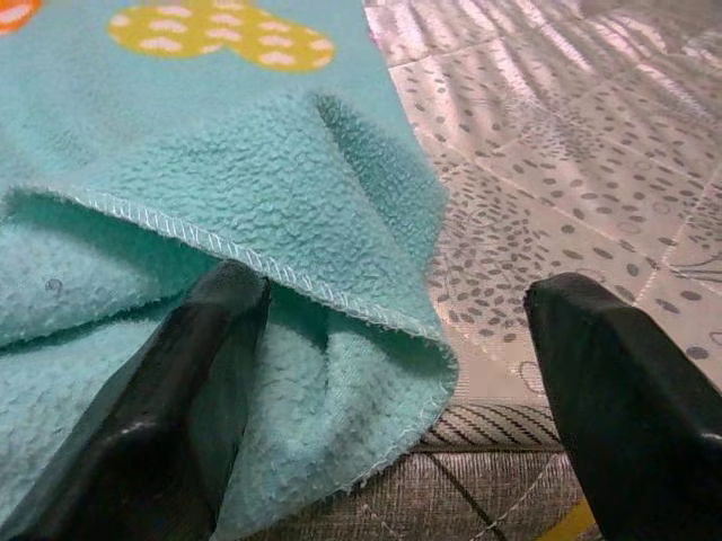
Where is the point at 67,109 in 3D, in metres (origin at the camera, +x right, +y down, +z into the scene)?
(-0.112, -0.061, 0.178)

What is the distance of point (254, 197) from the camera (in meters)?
0.109

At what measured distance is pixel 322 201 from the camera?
113 mm

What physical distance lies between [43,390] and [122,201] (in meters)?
0.042

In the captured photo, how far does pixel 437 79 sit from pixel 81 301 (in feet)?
0.834

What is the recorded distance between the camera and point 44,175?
0.144 m

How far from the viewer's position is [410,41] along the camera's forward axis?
339mm

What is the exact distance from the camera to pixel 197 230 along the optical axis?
10.5 cm

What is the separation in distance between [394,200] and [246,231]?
0.203 feet

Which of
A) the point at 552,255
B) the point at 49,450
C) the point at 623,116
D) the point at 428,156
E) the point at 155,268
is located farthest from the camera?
the point at 623,116

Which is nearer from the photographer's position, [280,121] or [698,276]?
[280,121]

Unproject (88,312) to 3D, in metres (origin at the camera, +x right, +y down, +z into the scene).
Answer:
(-0.061, 0.010, 0.104)

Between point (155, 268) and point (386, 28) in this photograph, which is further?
point (386, 28)

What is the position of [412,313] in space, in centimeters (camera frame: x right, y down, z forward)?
(1.4, 1.2, 12.1)

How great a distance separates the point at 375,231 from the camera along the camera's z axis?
121mm

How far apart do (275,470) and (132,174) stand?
0.075 meters

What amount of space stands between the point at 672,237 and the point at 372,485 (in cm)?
18.7

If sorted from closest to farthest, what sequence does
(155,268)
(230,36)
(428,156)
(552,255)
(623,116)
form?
(155,268)
(552,255)
(428,156)
(230,36)
(623,116)

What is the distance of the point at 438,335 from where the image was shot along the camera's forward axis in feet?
0.385

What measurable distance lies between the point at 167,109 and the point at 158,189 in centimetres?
10.3

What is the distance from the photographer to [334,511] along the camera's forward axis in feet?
0.347

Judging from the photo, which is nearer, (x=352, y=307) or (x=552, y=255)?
(x=352, y=307)

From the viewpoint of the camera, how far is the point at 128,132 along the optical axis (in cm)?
17.3
